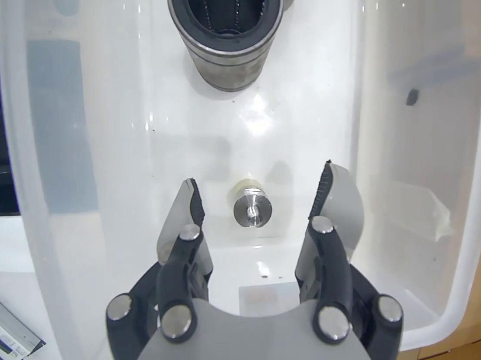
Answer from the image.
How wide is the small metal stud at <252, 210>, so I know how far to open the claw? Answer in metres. 0.025 m
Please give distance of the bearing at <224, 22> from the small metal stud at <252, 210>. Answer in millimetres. 123 mm
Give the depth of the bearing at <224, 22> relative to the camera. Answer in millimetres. 133 mm
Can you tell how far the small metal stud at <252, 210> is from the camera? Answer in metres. 0.131 m
